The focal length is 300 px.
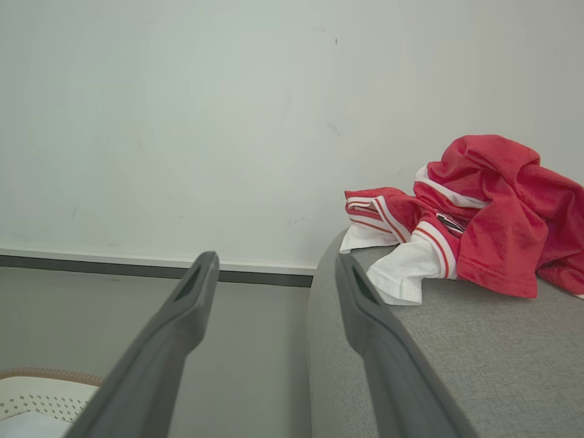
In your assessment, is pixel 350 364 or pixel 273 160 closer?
pixel 350 364

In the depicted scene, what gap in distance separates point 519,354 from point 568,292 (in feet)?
0.383

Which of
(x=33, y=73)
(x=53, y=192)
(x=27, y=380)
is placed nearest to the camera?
(x=27, y=380)

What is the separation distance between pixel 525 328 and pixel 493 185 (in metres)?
0.138

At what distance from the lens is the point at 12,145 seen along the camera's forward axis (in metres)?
0.658

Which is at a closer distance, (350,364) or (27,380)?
(350,364)

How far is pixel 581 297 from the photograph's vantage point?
0.289 metres

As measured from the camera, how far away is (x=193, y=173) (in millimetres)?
692

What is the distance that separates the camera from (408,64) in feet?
1.957

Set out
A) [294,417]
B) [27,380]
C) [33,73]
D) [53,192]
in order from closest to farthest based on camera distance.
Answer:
[27,380], [294,417], [33,73], [53,192]

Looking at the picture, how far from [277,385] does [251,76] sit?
0.615m

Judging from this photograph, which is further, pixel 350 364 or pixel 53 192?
pixel 53 192

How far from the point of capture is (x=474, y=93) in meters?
0.619

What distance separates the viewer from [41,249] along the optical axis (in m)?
0.780

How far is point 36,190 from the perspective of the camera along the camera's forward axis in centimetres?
70.6

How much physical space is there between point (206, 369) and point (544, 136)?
2.865 ft

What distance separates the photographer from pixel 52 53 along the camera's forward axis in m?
0.580

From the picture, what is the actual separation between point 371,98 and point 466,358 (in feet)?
1.720

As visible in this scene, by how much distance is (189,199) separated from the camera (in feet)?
2.363

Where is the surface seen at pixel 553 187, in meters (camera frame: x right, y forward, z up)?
(0.250, 0.288, 0.031)

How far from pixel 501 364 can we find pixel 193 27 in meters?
0.682

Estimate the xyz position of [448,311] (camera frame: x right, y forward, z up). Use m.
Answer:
(0.153, 0.290, -0.091)

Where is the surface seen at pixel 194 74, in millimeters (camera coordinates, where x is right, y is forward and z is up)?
(-195, 604, 287)
